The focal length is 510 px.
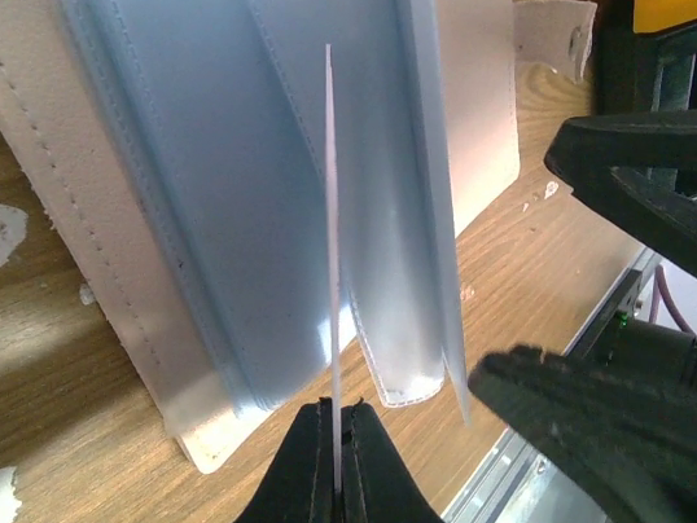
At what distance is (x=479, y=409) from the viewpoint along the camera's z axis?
0.258 metres

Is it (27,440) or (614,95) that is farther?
(614,95)

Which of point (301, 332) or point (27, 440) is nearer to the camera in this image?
point (27, 440)

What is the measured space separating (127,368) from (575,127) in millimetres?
108

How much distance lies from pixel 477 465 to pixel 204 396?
0.687ft

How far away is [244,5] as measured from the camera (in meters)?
0.091

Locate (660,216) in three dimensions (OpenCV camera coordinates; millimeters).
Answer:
(76, -11, 125)

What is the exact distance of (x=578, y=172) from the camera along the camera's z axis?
124 millimetres

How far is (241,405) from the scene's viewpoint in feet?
0.401

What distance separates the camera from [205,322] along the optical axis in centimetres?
10.7

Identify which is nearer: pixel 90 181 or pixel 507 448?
pixel 90 181

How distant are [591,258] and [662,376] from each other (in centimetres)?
11.5

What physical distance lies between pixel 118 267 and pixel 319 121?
0.156 feet

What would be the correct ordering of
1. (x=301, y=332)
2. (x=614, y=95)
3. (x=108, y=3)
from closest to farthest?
(x=108, y=3)
(x=301, y=332)
(x=614, y=95)

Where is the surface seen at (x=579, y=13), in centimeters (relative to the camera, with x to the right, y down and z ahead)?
(7.1, -7.6, 15.4)

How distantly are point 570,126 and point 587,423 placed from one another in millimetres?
69

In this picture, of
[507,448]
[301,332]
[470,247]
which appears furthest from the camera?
[507,448]

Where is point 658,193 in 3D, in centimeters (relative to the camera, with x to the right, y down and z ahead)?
(7.6, -1.7, 12.5)

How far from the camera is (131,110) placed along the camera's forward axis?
0.085 m

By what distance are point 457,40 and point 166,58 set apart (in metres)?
0.102

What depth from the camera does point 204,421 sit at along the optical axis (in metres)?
0.115

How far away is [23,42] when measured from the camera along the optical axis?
7.1 centimetres

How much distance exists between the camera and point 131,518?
0.350 ft
